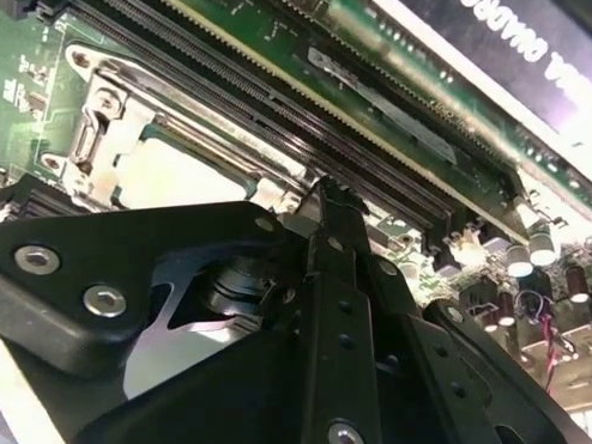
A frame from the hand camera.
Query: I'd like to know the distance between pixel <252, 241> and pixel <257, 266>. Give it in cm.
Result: Roughly 0.7 cm.
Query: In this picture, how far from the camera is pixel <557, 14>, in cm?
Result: Roughly 4.8 cm.
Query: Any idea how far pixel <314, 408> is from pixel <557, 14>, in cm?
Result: Roughly 5.5 cm.
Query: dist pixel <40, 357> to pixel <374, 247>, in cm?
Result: Roughly 13.2 cm.
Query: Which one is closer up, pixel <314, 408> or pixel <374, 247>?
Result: Pixel <314, 408>.
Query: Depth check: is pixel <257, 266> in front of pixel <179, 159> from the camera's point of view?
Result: Yes.
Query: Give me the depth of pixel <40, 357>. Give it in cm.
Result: Roughly 6.8 cm.
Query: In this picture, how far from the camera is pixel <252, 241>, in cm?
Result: Roughly 10.3 cm.
